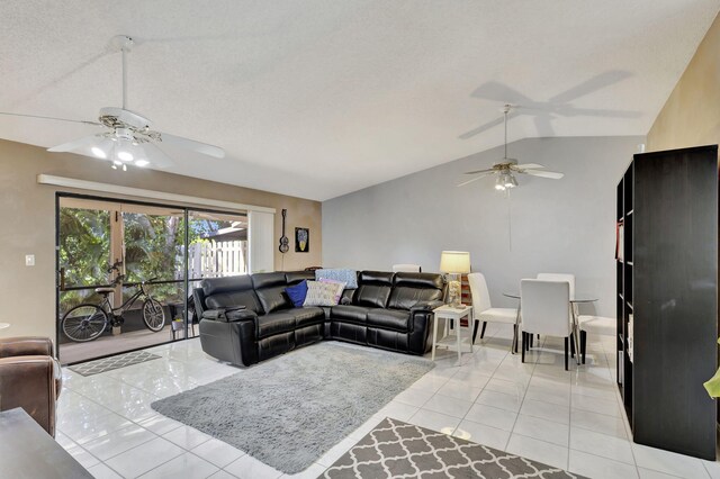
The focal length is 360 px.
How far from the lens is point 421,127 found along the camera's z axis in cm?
465

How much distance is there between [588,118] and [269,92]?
13.1 ft

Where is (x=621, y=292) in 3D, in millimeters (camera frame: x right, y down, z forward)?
(2307, 471, 3160)

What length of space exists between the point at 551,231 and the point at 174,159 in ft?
18.1

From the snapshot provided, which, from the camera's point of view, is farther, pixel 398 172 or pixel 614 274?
pixel 398 172

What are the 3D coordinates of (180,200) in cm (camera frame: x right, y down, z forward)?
(-257, -56, 514)

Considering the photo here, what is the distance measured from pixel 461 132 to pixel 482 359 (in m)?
3.01

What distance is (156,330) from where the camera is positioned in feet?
17.6

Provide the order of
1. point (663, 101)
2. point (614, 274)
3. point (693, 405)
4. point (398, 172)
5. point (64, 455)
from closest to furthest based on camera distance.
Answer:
point (64, 455), point (693, 405), point (663, 101), point (614, 274), point (398, 172)

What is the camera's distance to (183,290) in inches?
210

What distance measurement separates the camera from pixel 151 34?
2320 mm

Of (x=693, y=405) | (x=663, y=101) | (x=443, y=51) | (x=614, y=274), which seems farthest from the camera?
(x=614, y=274)

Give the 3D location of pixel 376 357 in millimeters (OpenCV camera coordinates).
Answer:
(191, 1379, 4203)

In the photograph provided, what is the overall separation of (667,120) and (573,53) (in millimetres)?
1634

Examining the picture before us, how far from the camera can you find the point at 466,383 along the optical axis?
3.38 meters

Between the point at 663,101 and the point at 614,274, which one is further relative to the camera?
the point at 614,274

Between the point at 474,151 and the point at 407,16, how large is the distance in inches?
152

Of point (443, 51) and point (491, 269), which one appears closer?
point (443, 51)

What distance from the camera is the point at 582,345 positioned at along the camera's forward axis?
166 inches

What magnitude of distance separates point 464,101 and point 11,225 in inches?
193

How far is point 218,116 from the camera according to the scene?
11.7 feet

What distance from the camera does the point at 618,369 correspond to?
338cm

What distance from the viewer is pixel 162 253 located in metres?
5.26
